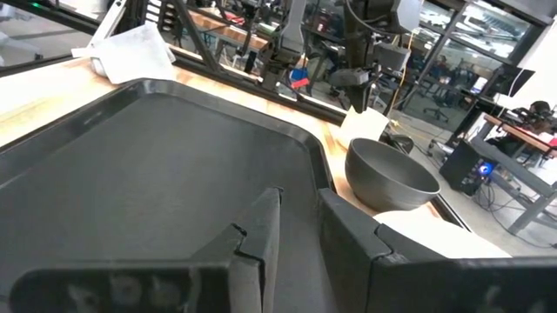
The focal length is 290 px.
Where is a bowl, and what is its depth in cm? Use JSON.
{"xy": [393, 185], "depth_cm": 38.8}
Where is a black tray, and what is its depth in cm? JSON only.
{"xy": [132, 178], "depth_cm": 31.1}
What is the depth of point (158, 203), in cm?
29.4
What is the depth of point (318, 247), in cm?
32.8
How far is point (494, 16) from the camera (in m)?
4.509
